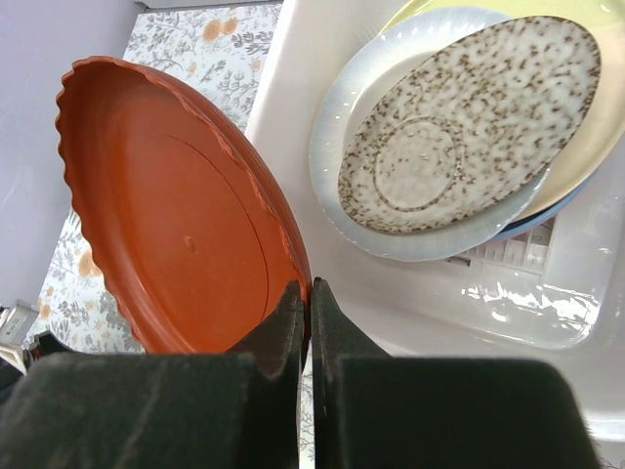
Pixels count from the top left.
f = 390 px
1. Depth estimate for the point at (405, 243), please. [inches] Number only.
10.3
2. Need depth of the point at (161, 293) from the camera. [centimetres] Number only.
22.7
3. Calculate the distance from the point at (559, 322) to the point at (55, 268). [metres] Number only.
0.806
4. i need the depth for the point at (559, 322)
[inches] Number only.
11.5
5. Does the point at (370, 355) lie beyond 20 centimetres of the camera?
no
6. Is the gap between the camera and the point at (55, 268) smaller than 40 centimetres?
no
